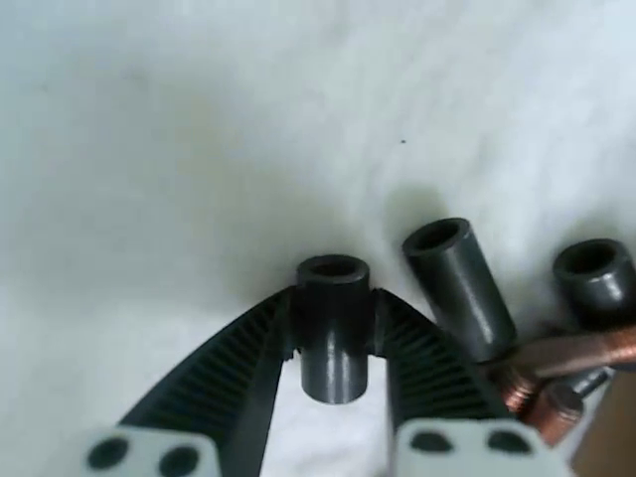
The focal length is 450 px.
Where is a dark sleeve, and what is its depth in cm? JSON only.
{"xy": [333, 358], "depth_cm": 11.8}
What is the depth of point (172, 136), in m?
0.113
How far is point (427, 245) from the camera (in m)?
0.126
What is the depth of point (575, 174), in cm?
13.1
